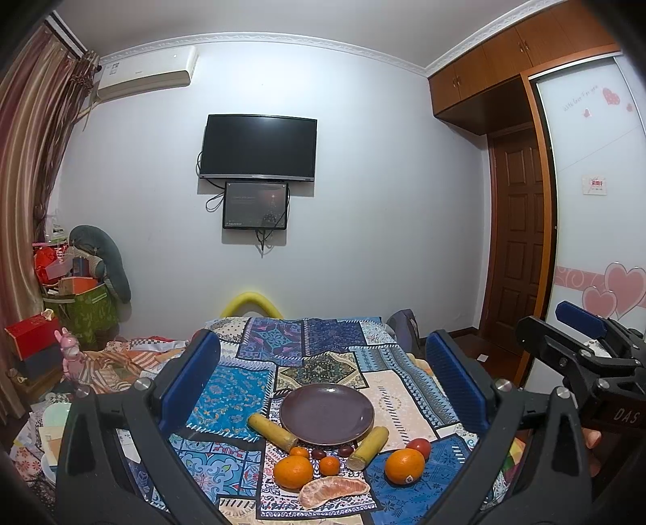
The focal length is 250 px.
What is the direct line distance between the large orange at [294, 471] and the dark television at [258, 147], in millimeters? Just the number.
1547
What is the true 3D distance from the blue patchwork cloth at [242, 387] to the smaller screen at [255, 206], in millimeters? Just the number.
1115
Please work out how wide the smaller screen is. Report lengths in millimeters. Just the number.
399
